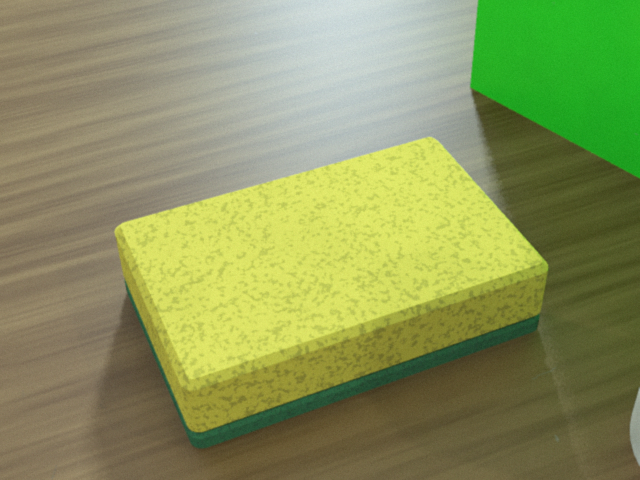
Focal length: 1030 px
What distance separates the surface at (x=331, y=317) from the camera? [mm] 270
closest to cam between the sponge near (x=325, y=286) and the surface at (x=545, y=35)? sponge near (x=325, y=286)
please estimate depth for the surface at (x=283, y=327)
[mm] 268
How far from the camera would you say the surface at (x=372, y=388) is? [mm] 284
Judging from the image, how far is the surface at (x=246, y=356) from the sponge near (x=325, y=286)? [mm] 32
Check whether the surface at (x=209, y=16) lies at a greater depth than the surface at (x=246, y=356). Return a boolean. True
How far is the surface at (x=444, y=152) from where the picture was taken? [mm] 323
